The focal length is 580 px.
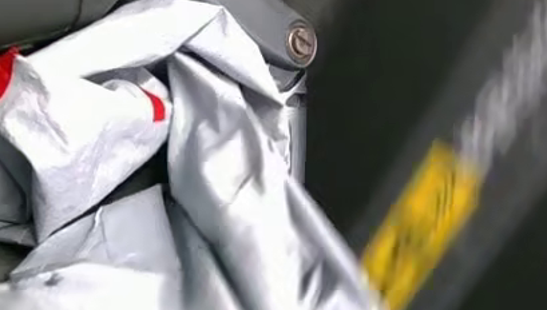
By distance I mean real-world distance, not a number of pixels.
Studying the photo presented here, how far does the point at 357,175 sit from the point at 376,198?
1.1cm

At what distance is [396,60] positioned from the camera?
217 mm

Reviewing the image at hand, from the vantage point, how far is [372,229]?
229 millimetres

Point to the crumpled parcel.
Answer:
(141, 275)

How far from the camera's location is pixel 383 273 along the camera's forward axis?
0.757 ft

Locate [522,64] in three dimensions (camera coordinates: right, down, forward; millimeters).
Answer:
(88, -32, 207)

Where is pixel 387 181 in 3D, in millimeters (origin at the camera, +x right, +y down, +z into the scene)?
(43, 10, 225)

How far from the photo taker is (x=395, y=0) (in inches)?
8.43

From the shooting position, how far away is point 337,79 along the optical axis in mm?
224

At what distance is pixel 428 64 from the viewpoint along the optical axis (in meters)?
0.214

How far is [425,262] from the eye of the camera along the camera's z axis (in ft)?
0.741

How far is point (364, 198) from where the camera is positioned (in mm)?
228

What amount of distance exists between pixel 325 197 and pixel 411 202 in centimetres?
3.3
